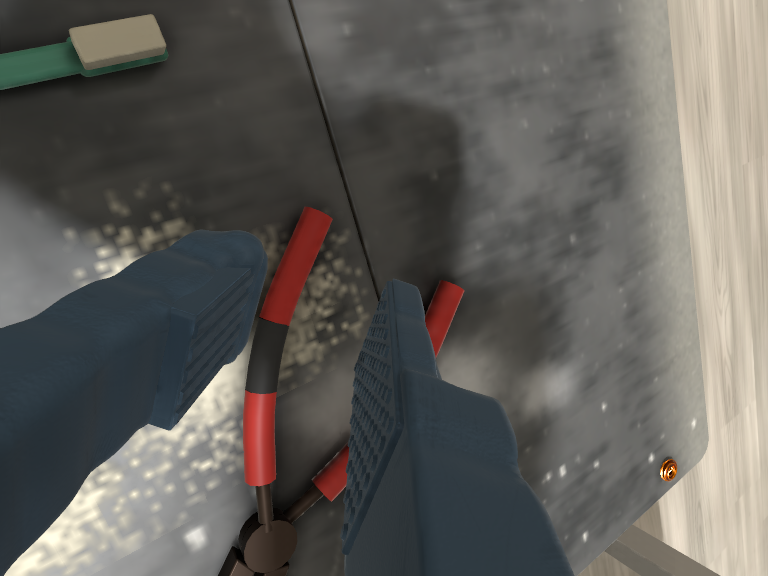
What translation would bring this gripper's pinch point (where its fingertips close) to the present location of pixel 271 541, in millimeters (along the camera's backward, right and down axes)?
(-50, -41, 92)

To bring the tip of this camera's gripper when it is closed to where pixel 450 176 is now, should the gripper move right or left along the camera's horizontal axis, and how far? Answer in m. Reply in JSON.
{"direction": "right", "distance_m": 0.037}

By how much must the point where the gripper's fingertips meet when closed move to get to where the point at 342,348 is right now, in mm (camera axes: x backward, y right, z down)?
(-67, -14, 16)

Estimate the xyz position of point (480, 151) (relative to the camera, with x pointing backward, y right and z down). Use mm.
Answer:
(-236, 48, -67)

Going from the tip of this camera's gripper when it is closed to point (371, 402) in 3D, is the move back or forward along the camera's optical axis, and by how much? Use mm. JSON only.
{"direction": "back", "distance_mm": 44}

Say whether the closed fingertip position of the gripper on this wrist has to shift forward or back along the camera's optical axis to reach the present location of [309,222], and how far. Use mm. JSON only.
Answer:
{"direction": "forward", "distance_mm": 42}

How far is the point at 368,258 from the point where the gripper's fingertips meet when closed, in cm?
7.3

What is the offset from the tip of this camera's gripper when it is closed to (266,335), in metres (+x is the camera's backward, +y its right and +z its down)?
(-0.038, -0.040, 0.008)

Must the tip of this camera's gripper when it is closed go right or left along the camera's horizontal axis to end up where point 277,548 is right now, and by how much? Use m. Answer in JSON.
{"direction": "left", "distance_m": 0.039}

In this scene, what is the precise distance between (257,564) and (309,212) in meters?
0.14

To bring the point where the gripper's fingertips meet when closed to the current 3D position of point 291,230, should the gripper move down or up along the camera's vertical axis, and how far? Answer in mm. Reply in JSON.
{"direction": "up", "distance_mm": 34}

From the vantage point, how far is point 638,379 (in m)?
0.32

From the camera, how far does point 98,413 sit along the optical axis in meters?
0.08

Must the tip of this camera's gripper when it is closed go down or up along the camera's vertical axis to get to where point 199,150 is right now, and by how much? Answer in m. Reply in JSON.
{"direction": "up", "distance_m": 0.061}

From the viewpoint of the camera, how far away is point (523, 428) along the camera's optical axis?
10.76 inches

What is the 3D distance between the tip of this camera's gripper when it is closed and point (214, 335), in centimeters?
5.2

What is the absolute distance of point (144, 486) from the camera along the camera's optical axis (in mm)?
179

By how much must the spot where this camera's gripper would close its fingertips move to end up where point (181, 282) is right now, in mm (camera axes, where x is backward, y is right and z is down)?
(48, -36, -12)
